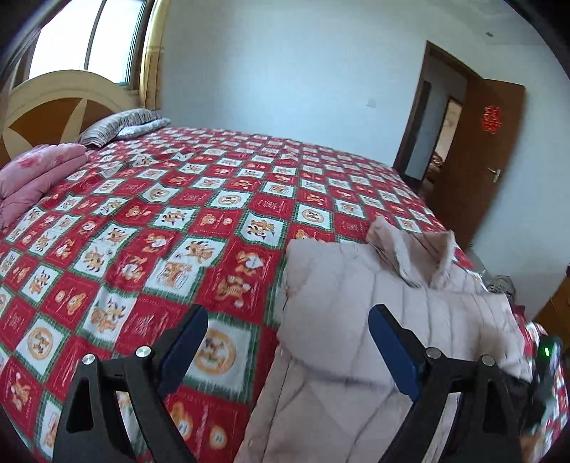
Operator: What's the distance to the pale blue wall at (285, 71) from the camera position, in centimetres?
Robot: 161 centimetres
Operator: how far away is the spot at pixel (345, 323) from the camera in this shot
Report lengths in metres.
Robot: 0.26 metres
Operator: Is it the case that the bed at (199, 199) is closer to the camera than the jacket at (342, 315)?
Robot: No
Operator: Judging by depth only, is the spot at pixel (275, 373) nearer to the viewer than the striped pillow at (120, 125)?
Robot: Yes
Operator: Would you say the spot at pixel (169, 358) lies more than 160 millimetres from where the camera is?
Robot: No
